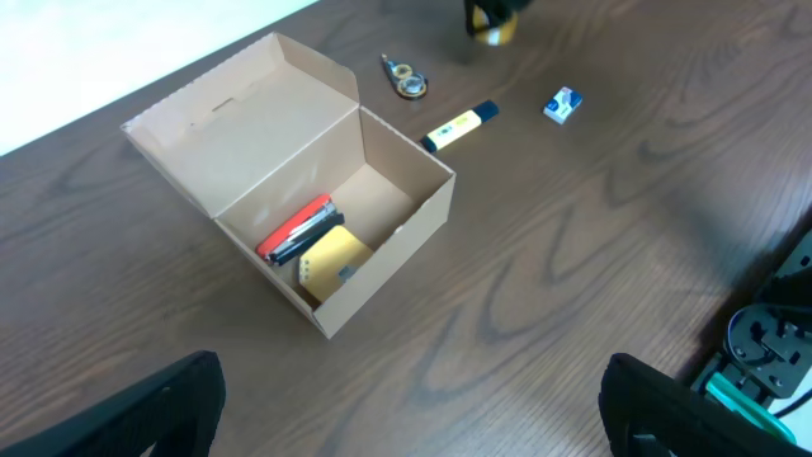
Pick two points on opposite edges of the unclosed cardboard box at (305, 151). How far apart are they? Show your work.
Real size: about 19.8 cm
Edges: (225, 233), (358, 98)
Apparent size = sqrt((358 - 225)^2 + (233 - 98)^2) = 190 px
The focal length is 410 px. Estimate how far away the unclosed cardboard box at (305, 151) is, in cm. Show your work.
Distance = focal length * real size / apparent size = 410 * 19.8 / 190 = 42.7 cm
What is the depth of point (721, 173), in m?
0.533
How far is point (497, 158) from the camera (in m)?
0.537
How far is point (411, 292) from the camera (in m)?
0.452
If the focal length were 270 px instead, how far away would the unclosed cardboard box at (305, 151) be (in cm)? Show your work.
Distance = focal length * real size / apparent size = 270 * 19.8 / 190 = 28.1 cm
